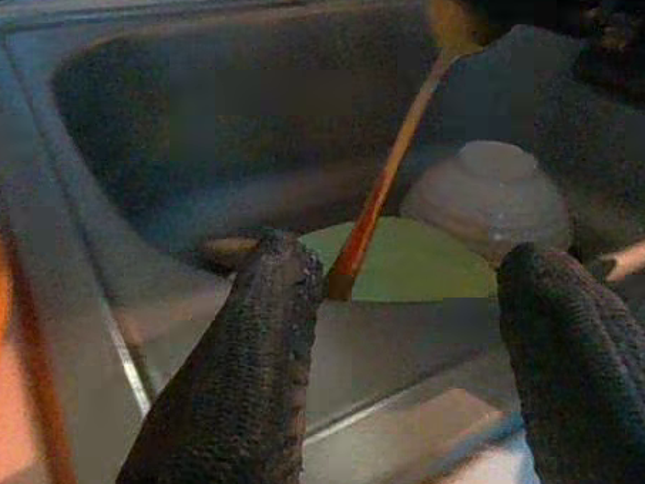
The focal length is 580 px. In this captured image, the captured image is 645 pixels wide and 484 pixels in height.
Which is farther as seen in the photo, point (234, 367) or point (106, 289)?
point (106, 289)

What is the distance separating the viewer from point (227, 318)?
0.077 m

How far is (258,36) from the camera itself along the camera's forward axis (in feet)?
1.475

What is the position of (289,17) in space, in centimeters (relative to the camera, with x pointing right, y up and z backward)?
(-2.6, 17.9, -45.7)

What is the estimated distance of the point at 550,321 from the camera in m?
0.078

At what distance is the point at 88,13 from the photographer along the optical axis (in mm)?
405

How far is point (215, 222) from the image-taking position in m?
0.476

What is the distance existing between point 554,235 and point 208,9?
0.333m

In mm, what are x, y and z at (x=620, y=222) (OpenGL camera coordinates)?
(263, 17, -493)

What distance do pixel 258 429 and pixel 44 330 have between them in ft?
0.372

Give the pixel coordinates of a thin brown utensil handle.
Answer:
(387,180)

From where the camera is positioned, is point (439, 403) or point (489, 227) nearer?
point (439, 403)

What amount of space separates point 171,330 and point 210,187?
0.330 m

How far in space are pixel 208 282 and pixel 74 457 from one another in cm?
6.4

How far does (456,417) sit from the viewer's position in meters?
0.133

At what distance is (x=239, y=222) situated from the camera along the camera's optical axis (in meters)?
0.486

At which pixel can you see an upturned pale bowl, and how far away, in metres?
(486, 192), 0.469 metres

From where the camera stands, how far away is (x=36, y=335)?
156mm

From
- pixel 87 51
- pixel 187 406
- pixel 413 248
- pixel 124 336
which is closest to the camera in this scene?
pixel 187 406
